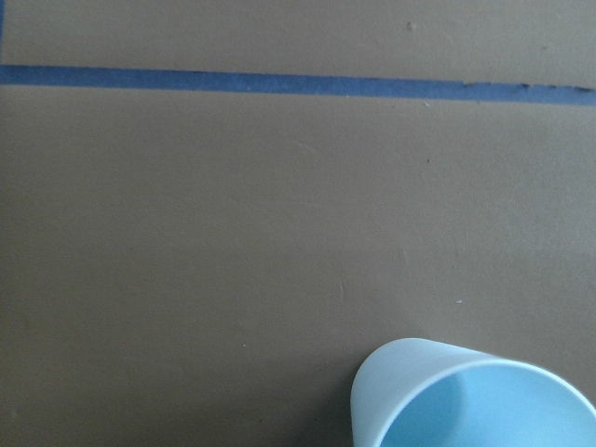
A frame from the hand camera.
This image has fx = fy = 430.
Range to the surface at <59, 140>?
Roughly 8.2 inches.

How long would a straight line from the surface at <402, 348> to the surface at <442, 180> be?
Roughly 3.3 inches.

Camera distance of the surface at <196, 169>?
Roughly 8.3 inches.

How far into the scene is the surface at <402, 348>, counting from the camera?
Roughly 7.8 inches.

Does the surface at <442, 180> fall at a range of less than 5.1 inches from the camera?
No.

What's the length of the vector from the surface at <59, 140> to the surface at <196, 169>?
Roughly 2.6 inches.

